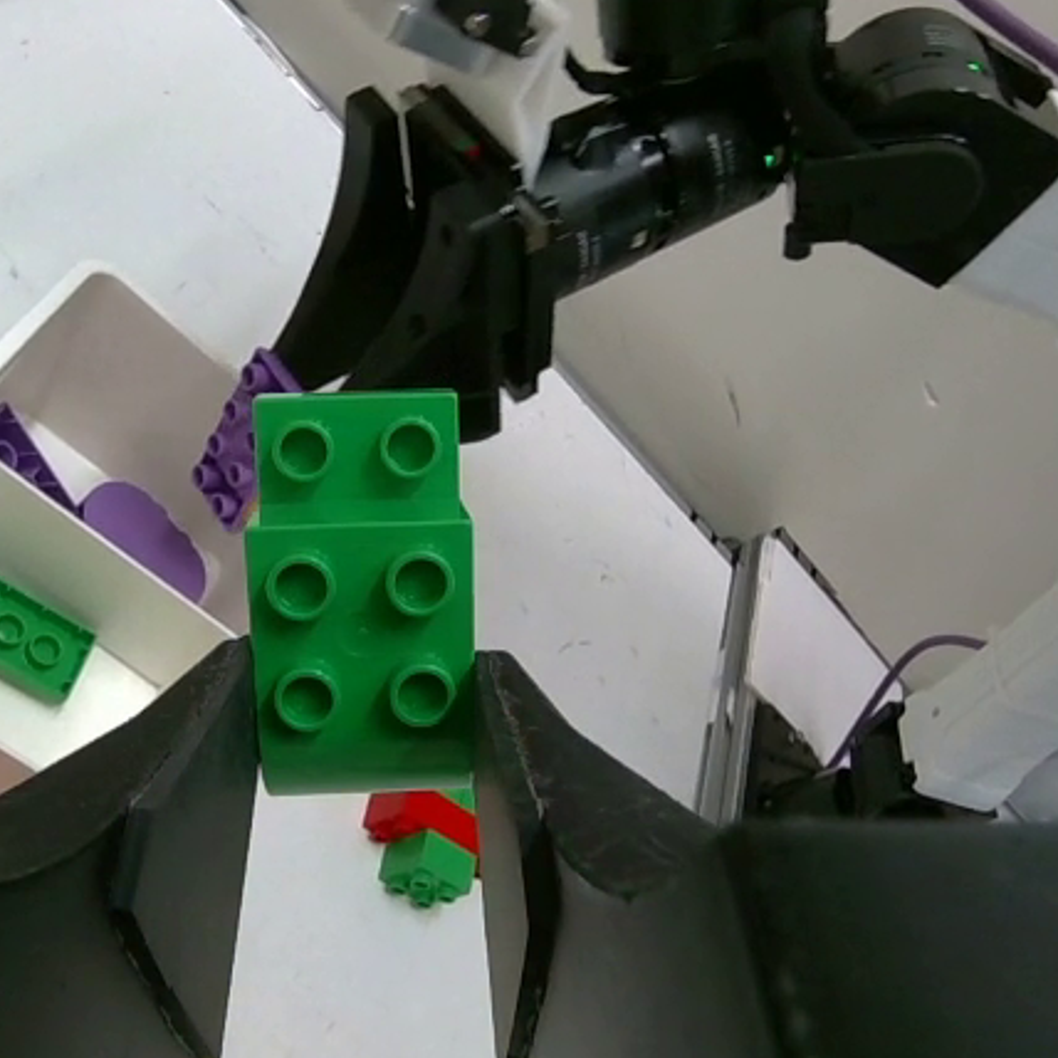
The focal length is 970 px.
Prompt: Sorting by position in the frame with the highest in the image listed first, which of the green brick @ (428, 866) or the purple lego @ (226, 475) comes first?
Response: the purple lego

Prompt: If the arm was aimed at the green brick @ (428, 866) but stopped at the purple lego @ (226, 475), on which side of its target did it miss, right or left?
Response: left

